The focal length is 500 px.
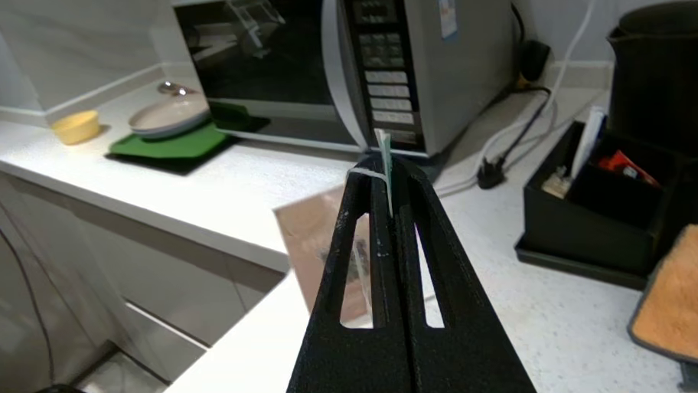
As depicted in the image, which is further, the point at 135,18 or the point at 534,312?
the point at 135,18

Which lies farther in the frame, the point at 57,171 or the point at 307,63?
the point at 57,171

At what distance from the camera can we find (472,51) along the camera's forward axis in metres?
0.744

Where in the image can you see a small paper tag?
(384, 148)

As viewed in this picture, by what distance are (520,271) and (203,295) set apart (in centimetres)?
62.2

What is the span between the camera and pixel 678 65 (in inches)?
20.46

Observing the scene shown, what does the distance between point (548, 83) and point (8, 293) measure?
150.1cm

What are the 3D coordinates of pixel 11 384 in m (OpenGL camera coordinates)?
(-1.013, -0.564, -1.472)

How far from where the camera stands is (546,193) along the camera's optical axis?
1.556 ft

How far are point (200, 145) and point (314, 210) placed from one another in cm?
58.2

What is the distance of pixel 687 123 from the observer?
554 millimetres

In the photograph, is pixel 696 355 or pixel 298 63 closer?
pixel 696 355

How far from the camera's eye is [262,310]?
543 millimetres

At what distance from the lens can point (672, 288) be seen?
42.7cm

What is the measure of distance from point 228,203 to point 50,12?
2.967 feet

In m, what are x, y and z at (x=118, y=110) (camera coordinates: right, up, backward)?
(-0.620, 0.230, -1.336)

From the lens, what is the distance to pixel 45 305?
58.75 inches

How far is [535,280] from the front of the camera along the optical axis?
1.636 feet
